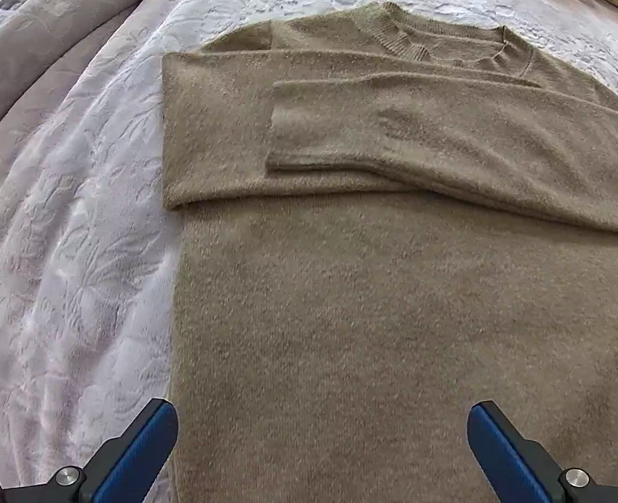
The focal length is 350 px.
Input: For this image, determine the depth of the surface at [430, 163]. Give it in inches. Answer in a sentence.
Output: I'd say 8.7 inches.
Input: How far does the camera sit from the surface at [587, 178] in inches? Answer in a sentence.
Output: It's about 8.6 inches away.
Input: Estimate the extra distance from the camera to the surface at [225, 155] compared with the surface at [496, 376]. Give it in inches. Tell me briefly.
Output: Around 2.2 inches deeper.
